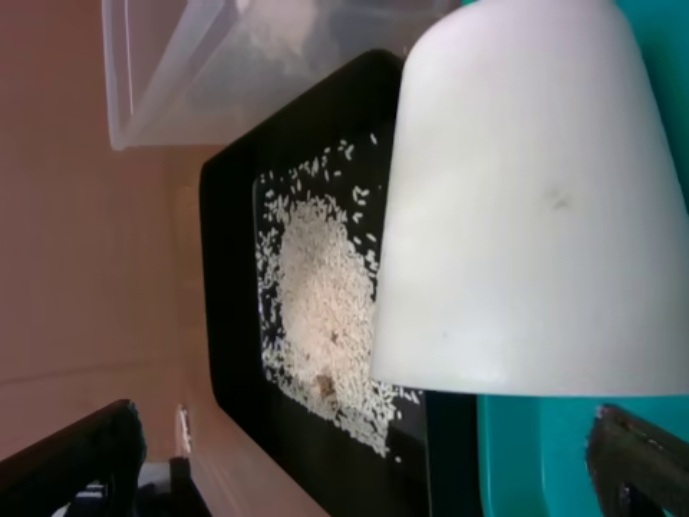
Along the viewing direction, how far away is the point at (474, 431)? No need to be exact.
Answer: about 16 centimetres
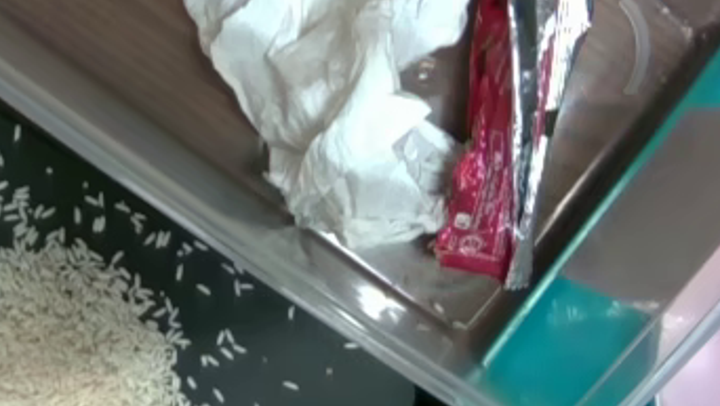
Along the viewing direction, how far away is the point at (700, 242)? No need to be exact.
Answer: about 24 centimetres
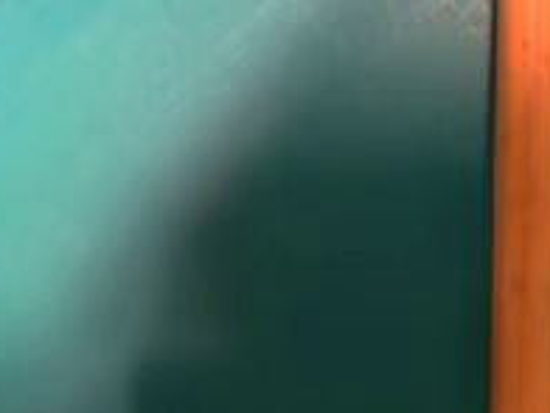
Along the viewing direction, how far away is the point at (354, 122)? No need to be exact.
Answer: about 10 centimetres
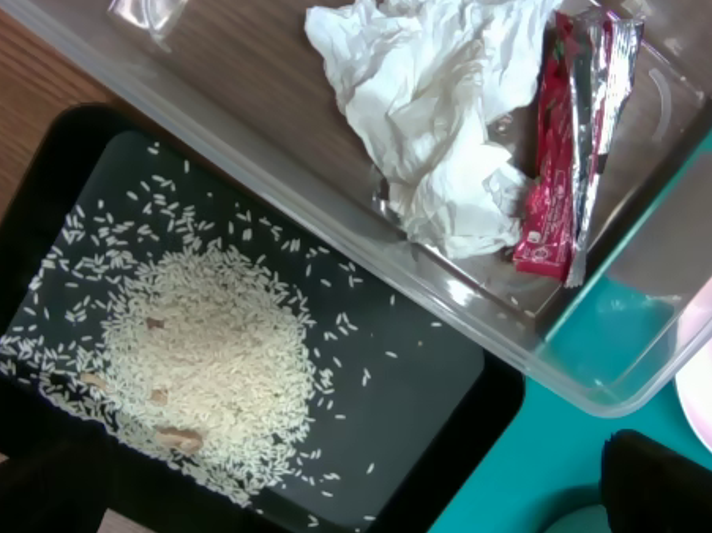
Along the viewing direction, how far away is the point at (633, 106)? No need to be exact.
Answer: about 28 centimetres
